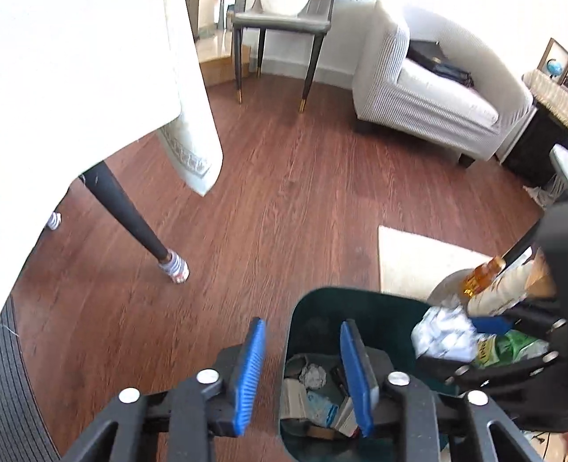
Depth reading at pixel (280, 356)? Reply in plain English.
I'd estimate 20.6 inches.
Please tell me the depth of pixel (155, 306) as seen from the camera. Reply in plain English.
Maybe 21.9 inches.
What depth would a depth sensor at the camera report for pixel (285, 72)? Reply in plain English.
About 56.5 inches from the camera.
